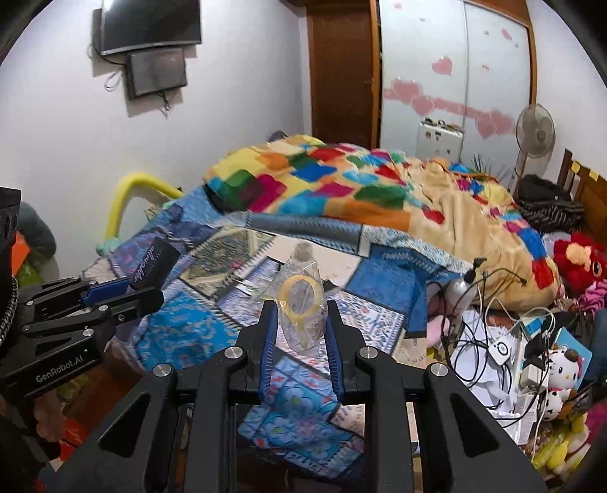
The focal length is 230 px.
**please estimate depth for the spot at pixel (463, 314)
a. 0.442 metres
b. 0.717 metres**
a

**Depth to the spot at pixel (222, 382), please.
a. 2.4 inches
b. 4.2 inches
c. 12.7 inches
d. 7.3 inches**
a

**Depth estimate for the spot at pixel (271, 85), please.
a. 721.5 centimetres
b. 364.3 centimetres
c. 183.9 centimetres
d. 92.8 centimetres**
c

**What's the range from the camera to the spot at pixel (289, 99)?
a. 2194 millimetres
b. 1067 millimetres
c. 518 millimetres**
a

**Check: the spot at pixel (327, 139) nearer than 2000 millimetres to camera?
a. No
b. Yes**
a

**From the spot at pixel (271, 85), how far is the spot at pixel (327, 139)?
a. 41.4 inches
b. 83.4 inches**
a

